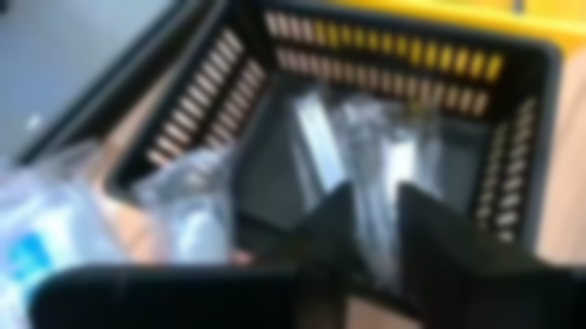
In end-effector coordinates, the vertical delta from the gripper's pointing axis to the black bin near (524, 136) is 12 mm up.
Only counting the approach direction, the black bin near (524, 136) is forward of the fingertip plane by 27 mm.
